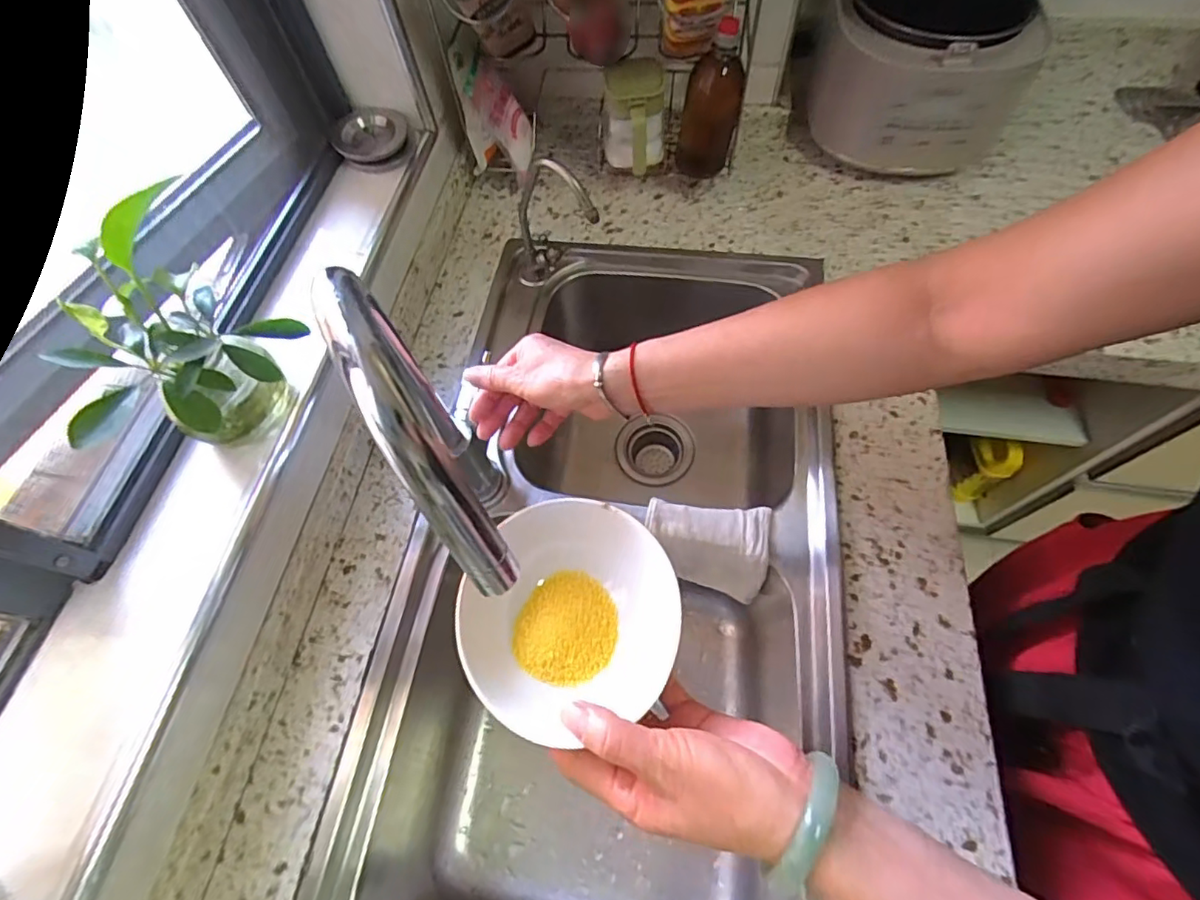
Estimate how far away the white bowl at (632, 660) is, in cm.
35.7
